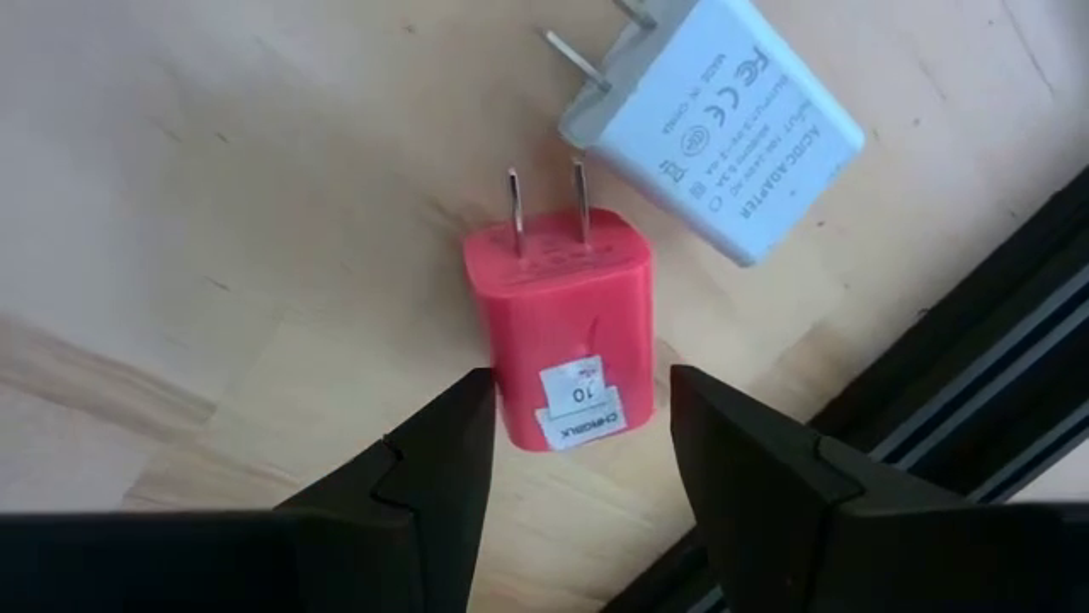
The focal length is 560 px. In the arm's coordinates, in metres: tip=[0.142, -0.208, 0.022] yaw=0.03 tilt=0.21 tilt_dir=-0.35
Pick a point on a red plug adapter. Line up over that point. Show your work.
Red plug adapter: pixel (562, 307)
Spot straight below the gripper: (591, 392)
Offset right in the image ≈ -0.006 m
Offset up in the image ≈ 0.019 m
Image right, in the arm's axes = (cos(yaw), sin(yaw)) = (cos(0.03), sin(0.03)) = (1.000, 0.030)
Image up, in the arm's axes = (-sin(yaw), cos(yaw)) = (-0.030, 1.000)
Move = offset right × image right + offset up × image up = -0.006 × (1.000, 0.030) + 0.019 × (-0.030, 1.000) = (-0.007, 0.019) m
New position = tip + move = (0.142, -0.208) + (-0.007, 0.019) = (0.135, -0.189) m
Distance to move = √((-0.007)² + 0.019²) = 0.02025 m
Lined up already (within 0.02 m)? 0.02025 ≥ 0.02, so no
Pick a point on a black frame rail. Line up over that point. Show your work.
Black frame rail: pixel (953, 392)
Spot straight below the gripper: (591, 392)
Offset right in the image ≈ 0.113 m
Offset up in the image ≈ -0.026 m
Image right, in the arm's axes = (cos(yaw), sin(yaw)) = (cos(0.03), sin(0.03)) = (1.000, 0.030)
Image up, in the arm's axes = (-sin(yaw), cos(yaw)) = (-0.030, 1.000)
Move = offset right × image right + offset up × image up = 0.113 × (1.000, 0.030) + (-0.026) × (-0.030, 1.000) = (0.114, -0.023) m
New position = tip + move = (0.142, -0.208) + (0.114, -0.023) = (0.256, -0.231) m
Distance to move = √(0.114² + (-0.023)²) = 0.116 m
Lined up already (within 0.02 m)? 0.116 ≥ 0.02, so no
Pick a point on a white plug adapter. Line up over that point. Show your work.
White plug adapter: pixel (715, 118)
Spot straight below the gripper: (591, 392)
Offset right in the image ≈ 0.024 m
Offset up in the image ≈ 0.051 m
Image right, in the arm's axes = (cos(yaw), sin(yaw)) = (cos(0.03), sin(0.03)) = (1.000, 0.030)
Image up, in the arm's axes = (-sin(yaw), cos(yaw)) = (-0.030, 1.000)
Move = offset right × image right + offset up × image up = 0.024 × (1.000, 0.030) + 0.051 × (-0.030, 1.000) = (0.022, 0.052) m
New position = tip + move = (0.142, -0.208) + (0.022, 0.052) = (0.164, -0.156) m
Distance to move = √(0.022² + 0.052²) = 0.056 m
Lined up already (within 0.02 m)? 0.056 ≥ 0.02, so no
